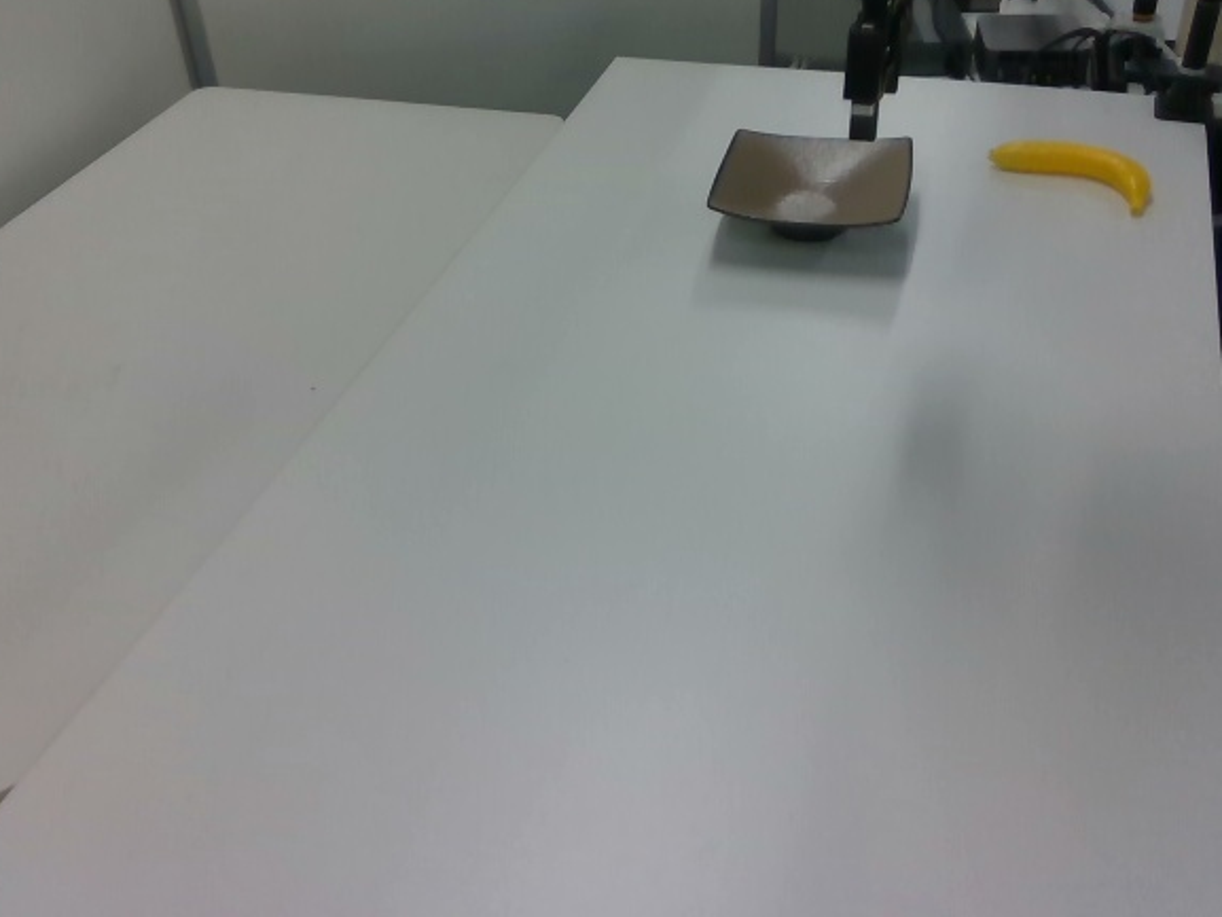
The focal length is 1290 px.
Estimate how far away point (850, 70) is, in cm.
101.0
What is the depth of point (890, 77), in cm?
112.1
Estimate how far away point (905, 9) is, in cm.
104.5
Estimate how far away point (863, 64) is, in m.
1.004
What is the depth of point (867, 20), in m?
1.016
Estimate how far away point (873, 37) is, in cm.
99.0
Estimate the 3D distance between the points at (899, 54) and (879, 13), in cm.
10.7
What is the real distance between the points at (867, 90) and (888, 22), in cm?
5.4
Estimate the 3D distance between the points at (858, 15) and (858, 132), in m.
0.092
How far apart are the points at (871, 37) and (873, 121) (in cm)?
8.2
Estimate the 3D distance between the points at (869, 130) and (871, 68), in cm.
6.2
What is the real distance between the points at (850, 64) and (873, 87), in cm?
2.6
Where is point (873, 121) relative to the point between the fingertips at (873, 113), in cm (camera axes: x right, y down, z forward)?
-1.2, 1.8, -4.9
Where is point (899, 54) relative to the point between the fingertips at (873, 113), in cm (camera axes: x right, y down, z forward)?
2.3, -5.2, 0.5
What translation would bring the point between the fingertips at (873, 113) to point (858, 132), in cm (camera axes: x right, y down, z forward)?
-2.4, 2.6, -4.5
